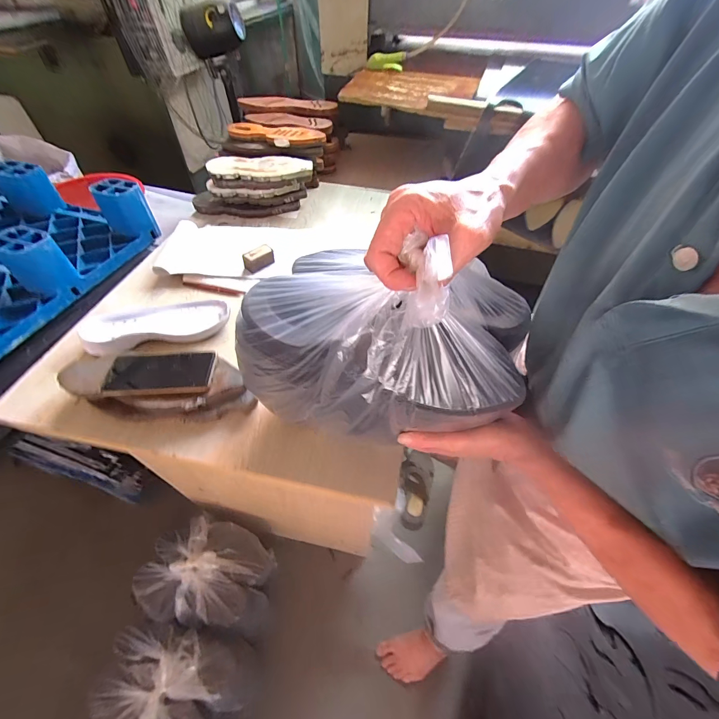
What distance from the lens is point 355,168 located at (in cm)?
110.0

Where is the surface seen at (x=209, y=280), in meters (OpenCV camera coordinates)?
(-0.338, -0.178, 0.751)

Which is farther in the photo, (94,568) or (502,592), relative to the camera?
(94,568)

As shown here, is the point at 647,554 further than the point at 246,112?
No

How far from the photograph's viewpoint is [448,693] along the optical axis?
2.849 ft

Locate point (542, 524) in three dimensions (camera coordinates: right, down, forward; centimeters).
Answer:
(23.3, 21.0, 42.4)

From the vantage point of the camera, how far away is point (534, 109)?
894 mm

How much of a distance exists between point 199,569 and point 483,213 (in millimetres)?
964

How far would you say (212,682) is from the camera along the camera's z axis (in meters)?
0.702

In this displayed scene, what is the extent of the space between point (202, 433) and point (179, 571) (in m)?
0.521

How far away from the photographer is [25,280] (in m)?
0.738

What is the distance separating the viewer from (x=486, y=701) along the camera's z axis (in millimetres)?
719

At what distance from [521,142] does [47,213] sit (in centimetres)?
132.2

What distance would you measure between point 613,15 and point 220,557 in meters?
1.861

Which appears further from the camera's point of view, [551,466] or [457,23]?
[457,23]

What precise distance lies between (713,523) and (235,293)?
77.1cm

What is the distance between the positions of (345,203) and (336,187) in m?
0.084

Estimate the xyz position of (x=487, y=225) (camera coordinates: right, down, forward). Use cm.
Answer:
(8.9, -9.3, 23.1)

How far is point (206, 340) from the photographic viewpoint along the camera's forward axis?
65.2 centimetres

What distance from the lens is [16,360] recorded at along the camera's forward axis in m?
0.695

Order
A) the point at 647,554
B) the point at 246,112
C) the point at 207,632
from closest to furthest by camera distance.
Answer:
the point at 647,554 < the point at 207,632 < the point at 246,112

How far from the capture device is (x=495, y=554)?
1.663 ft

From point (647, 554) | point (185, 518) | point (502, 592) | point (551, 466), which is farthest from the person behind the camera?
point (185, 518)
